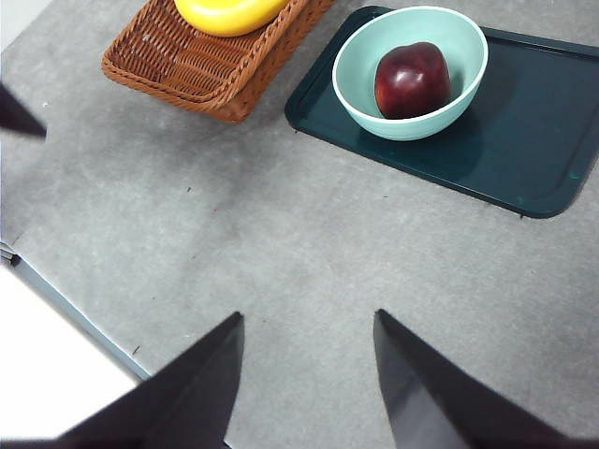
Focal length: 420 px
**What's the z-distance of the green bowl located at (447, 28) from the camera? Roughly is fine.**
35 cm.

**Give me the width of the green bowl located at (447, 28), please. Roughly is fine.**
12 cm.

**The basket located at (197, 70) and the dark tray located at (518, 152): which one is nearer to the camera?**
The dark tray.

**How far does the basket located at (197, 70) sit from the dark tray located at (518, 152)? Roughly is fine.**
35 cm.

